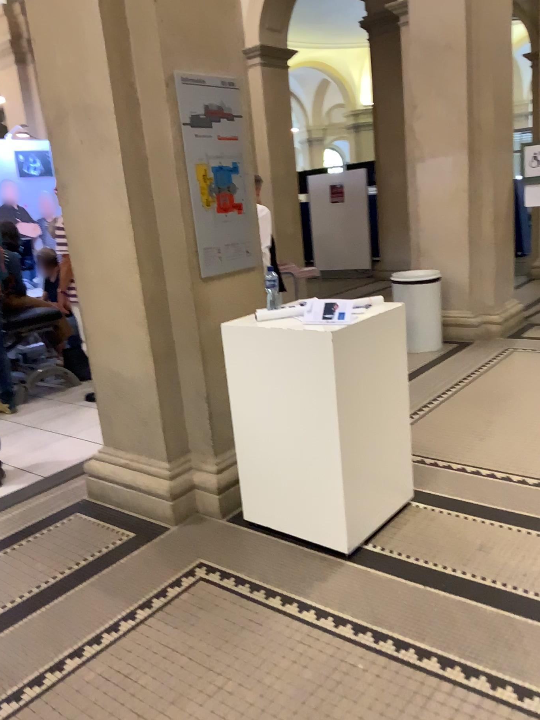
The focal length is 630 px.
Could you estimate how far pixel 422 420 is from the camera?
414 cm

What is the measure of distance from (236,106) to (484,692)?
2.69m

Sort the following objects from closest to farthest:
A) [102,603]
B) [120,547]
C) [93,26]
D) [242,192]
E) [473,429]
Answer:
[102,603] < [93,26] < [120,547] < [242,192] < [473,429]

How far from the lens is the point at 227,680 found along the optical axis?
205 cm

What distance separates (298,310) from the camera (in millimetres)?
2827

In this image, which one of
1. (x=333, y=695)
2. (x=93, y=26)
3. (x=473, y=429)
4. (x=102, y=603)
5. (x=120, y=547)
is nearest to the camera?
(x=333, y=695)

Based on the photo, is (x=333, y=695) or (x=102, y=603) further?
(x=102, y=603)

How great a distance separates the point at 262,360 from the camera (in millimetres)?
2684

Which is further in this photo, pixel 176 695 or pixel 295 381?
pixel 295 381

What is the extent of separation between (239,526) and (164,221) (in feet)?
4.90

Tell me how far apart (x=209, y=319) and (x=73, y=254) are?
2.59ft

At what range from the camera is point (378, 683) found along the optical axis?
1979 millimetres

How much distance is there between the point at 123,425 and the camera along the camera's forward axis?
332 centimetres

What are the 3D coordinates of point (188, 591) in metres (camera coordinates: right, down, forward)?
(-0.33, 0.94, 2.56)

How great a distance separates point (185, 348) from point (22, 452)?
1.80 metres

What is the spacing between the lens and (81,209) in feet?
10.1

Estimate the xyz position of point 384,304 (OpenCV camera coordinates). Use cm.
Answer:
(50, -24, 277)

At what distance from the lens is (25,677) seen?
2152 mm

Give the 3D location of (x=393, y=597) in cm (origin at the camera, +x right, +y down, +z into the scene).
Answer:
(47, 90, 239)

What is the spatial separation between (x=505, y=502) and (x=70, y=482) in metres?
2.44

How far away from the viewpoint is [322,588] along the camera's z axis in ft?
8.14

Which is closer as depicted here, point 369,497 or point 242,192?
point 369,497

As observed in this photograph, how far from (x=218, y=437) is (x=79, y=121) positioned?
5.36 feet
